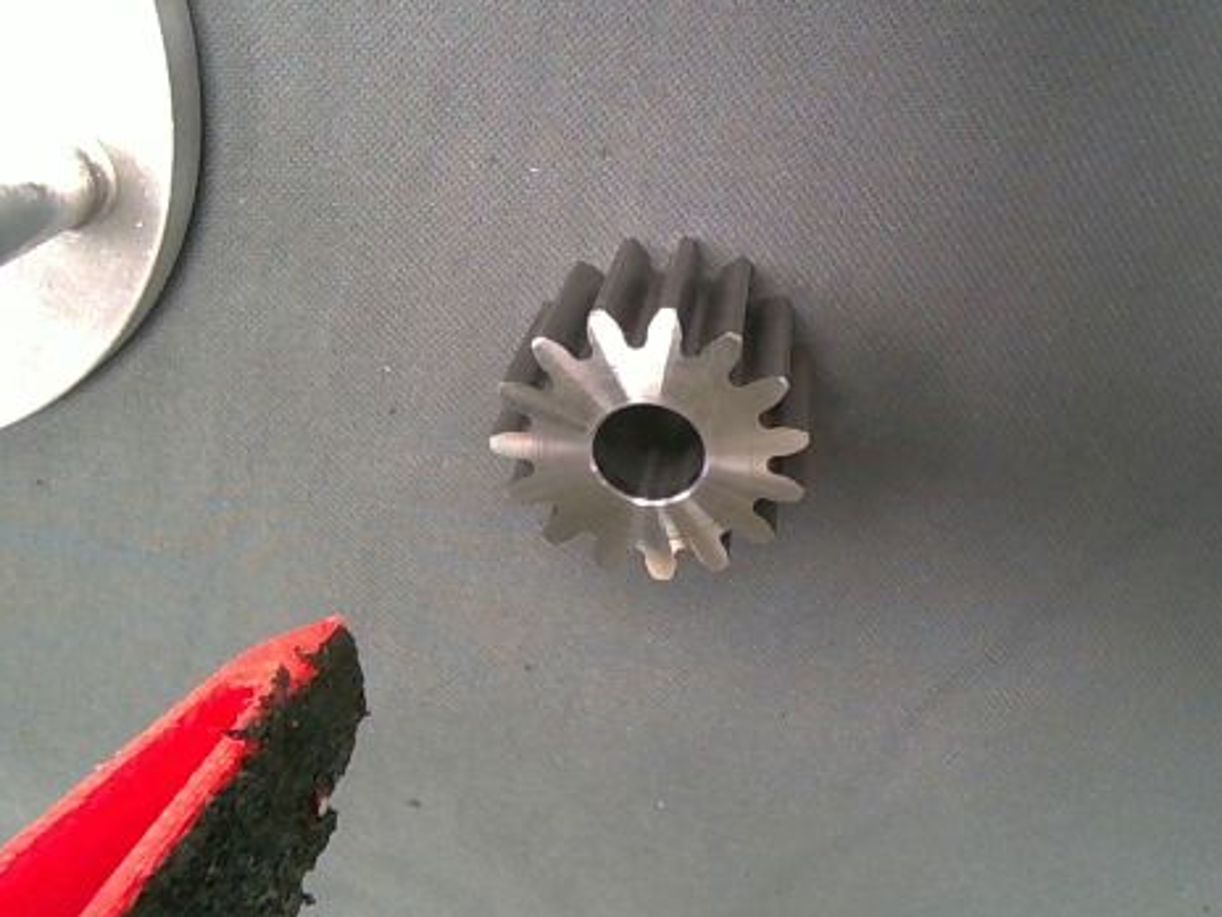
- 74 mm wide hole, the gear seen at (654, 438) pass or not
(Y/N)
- Y
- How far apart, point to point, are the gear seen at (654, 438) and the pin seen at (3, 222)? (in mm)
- Approximately 82 mm.
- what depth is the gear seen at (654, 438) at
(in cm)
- I'd estimate 14.1 cm.
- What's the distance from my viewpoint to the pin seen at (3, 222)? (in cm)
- It's about 11.8 cm away.
